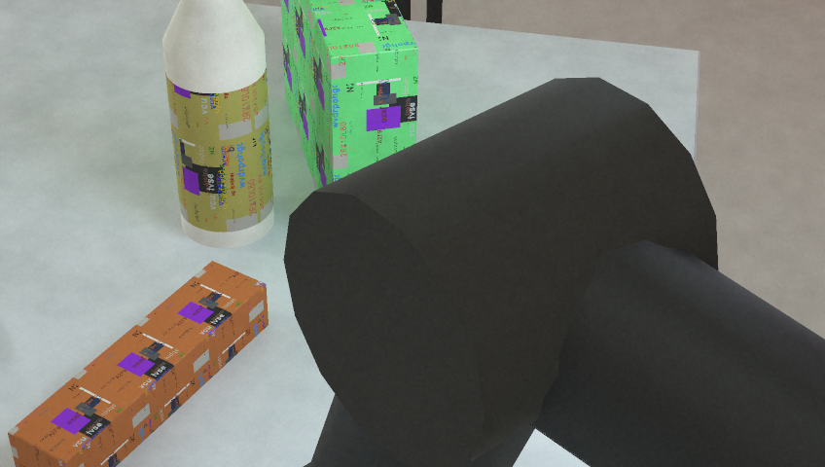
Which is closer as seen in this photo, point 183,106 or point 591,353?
point 591,353

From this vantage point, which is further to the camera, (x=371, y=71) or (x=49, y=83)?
(x=49, y=83)

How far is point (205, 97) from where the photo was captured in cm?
94.6

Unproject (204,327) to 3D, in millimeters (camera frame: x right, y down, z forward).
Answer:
(-134, 61, 899)

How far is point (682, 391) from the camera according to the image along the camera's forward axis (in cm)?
41.5

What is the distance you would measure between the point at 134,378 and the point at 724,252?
1312 mm

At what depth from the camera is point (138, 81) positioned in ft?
3.961

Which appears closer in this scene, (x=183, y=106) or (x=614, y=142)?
(x=614, y=142)

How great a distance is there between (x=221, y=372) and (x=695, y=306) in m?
0.544

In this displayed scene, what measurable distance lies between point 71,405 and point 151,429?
56mm

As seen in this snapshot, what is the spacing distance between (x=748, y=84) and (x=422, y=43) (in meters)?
1.254

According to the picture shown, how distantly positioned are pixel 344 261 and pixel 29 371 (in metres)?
0.539

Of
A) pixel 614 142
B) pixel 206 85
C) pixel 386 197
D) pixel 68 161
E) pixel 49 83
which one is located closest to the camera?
pixel 386 197

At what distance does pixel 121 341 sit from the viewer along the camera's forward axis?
886 millimetres

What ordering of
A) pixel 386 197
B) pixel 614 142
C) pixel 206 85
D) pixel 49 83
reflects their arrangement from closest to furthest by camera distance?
pixel 386 197
pixel 614 142
pixel 206 85
pixel 49 83

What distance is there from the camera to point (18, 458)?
83.3cm

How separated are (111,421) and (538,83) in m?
0.539

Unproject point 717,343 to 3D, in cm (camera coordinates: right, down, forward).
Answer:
(9.1, 3.3, 41.8)

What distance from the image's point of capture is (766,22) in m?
2.554

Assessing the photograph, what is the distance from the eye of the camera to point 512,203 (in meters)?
0.422

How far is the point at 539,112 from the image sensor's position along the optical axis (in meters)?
0.456

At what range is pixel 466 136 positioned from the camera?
447mm

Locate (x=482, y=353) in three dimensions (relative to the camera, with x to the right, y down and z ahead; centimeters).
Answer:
(2.0, 3.5, 40.2)
